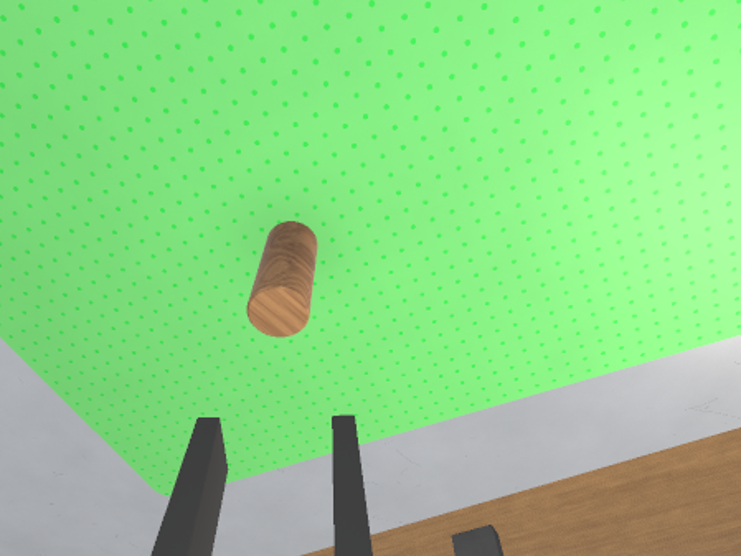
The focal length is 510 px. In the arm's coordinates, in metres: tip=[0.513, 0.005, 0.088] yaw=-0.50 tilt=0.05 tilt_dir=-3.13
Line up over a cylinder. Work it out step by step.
Cylinder: pixel (284, 281)
Spot straight below the gripper: (312, 213)
Gap right in the picture ≈ -0.009 m
Gap up in the picture ≈ -0.005 m
Picture right, in the arm's axes = (cos(yaw), sin(yaw)) = (cos(-0.50), sin(-0.50)) = (0.878, -0.479)
Picture up, in the arm's axes = (-sin(yaw), cos(yaw)) = (0.479, 0.878)
Move = gap right × picture right + gap up × picture up = -0.009 × (0.878, -0.479) + (-0.005) × (0.479, 0.878) = (-0.010, 0.000) m
Goal = tip + move = (0.513, 0.005) + (-0.010, 0.000) = (0.503, 0.005) m
Length of the move = √((-0.010)² + 0.000²) = 0.010 m
Lined up before moving (within 0.02 m)? 0.010 < 0.02, so yes
